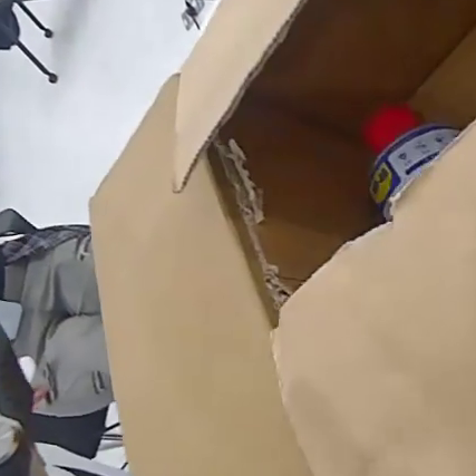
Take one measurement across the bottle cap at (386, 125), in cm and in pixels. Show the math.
True size ~ 3.3 cm
Edges: (365, 141), (410, 108)
Apparent size = sqrt((410 - 365)**2 + (141 - 108)**2) = 56 px
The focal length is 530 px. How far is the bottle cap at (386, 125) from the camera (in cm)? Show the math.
Distance = focal length * true size / apparent size = 530 * 3.3 / 56 = 31.2 cm
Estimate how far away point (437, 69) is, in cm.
34.8
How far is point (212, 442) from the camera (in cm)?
22.6
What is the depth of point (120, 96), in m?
2.307
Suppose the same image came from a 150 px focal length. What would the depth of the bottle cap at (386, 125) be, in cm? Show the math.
Distance = focal length * true size / apparent size = 150 * 3.3 / 56 = 8.8 cm
